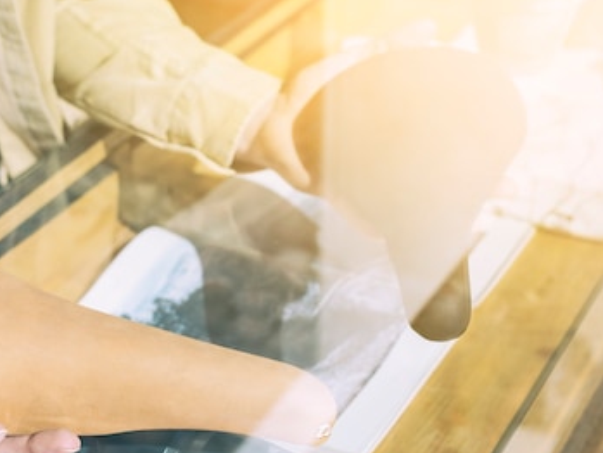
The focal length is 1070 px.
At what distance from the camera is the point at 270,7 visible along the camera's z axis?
3.90 feet

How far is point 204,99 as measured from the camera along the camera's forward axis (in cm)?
91

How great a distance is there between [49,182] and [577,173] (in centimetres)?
46

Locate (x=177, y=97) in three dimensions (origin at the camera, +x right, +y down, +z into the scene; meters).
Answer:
(-0.11, -0.11, 0.92)

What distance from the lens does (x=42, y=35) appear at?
3.12 ft

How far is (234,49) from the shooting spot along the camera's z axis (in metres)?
1.04

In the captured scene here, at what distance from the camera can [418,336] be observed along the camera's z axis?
0.73m

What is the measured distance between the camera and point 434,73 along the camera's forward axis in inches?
29.5

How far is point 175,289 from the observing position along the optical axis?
29.5 inches

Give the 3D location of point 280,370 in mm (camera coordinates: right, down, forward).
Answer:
(-12, 81, 606)

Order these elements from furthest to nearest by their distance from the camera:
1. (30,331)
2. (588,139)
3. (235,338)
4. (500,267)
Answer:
1. (588,139)
2. (500,267)
3. (235,338)
4. (30,331)

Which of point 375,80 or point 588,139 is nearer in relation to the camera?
point 375,80

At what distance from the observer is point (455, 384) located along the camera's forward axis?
717mm

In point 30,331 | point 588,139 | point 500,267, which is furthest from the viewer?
point 588,139

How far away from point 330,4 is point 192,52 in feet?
0.86

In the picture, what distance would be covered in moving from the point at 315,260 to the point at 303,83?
0.16 meters

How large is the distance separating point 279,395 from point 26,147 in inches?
17.8

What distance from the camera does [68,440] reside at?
56 cm

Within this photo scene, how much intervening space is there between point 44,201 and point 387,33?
0.41m

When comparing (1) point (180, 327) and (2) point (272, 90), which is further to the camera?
(2) point (272, 90)

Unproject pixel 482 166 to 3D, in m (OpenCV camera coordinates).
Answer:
(0.13, -0.04, 0.76)

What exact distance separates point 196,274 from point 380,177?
0.15m

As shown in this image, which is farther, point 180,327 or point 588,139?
point 588,139
